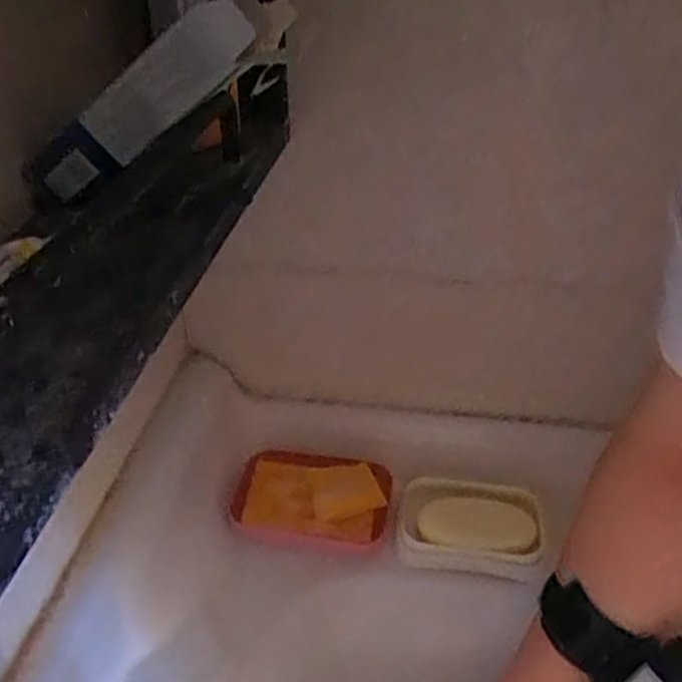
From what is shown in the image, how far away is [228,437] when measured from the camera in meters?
0.60

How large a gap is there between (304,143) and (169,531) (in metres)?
0.31

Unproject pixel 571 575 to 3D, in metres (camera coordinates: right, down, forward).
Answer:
(0.138, 0.141, 0.420)

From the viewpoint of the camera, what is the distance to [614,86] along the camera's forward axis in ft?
1.61

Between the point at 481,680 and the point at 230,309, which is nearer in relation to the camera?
the point at 481,680

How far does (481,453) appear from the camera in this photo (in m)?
0.62

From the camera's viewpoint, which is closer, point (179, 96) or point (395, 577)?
point (179, 96)

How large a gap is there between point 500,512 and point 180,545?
0.26 meters

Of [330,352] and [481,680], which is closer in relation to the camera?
[481,680]

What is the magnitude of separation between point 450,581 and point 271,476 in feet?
0.55

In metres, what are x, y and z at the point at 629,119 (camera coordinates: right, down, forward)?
(0.204, -0.157, 0.495)

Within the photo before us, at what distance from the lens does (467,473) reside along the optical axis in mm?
602

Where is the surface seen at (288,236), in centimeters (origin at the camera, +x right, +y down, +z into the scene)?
(-4.4, -8.7, 58.3)

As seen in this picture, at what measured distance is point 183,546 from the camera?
0.53 m

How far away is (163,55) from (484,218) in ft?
1.02

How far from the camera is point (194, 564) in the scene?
52.2 centimetres

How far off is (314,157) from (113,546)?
1.054 feet

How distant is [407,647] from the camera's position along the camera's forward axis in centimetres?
53.0

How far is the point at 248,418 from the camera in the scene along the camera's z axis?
62.7 cm

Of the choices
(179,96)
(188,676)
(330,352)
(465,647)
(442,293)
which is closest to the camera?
(179,96)

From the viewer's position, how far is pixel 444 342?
0.62 m

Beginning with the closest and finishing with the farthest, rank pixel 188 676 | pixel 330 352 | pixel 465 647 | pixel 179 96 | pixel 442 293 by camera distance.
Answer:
pixel 179 96
pixel 188 676
pixel 465 647
pixel 442 293
pixel 330 352

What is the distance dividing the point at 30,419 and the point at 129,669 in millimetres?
309
